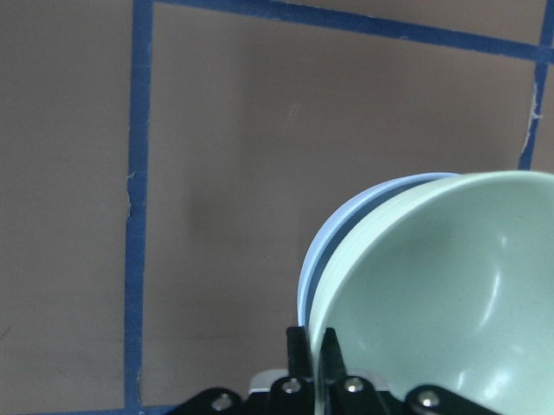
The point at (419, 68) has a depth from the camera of 239 mm.
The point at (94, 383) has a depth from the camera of 236 mm.
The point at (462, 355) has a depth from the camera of 183 mm.
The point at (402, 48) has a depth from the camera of 235 mm.
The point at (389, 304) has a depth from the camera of 180 mm.
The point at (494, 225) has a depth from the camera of 165 mm.
